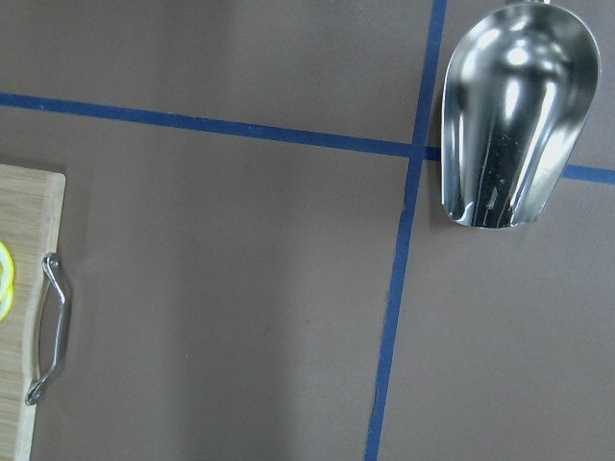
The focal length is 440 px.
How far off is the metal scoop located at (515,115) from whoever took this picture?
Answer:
294 mm
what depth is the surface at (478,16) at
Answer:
322 mm
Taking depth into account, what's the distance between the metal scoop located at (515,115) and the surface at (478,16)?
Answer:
85 mm
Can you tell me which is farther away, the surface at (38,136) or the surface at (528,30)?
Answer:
the surface at (38,136)
